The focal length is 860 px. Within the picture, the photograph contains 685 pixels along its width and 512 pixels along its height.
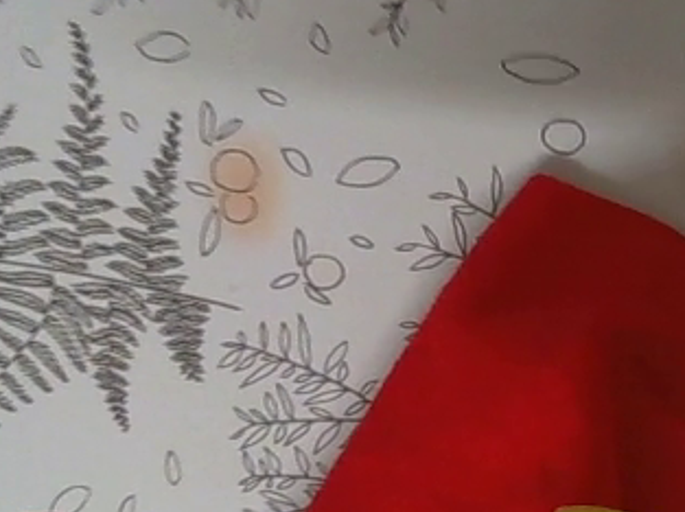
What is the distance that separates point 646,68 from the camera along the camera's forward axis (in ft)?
0.421

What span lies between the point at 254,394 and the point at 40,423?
4.9 centimetres

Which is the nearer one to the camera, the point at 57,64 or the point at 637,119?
the point at 637,119

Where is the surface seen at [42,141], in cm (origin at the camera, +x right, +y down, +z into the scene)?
(-5.9, -2.3, 16.4)

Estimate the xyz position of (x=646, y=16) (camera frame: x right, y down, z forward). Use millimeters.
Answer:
(45, -36, 128)

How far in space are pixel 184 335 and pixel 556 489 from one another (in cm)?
7.1

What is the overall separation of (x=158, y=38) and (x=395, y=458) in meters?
0.085

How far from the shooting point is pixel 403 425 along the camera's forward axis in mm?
134

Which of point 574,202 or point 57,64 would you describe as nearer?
point 574,202

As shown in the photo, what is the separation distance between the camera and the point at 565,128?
0.133m

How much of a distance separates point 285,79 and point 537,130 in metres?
0.043

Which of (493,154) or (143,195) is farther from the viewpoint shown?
(143,195)

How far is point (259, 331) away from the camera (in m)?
0.153

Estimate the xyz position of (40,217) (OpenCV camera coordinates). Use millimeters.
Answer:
(-60, -8, 166)

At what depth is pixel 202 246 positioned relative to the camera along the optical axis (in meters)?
0.155

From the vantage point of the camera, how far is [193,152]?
15.4 cm

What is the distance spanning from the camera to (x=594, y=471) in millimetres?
121

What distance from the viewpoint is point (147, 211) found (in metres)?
0.158

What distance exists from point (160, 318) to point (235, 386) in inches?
0.75

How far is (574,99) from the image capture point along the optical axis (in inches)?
5.20

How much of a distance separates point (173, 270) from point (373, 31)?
5.6 centimetres
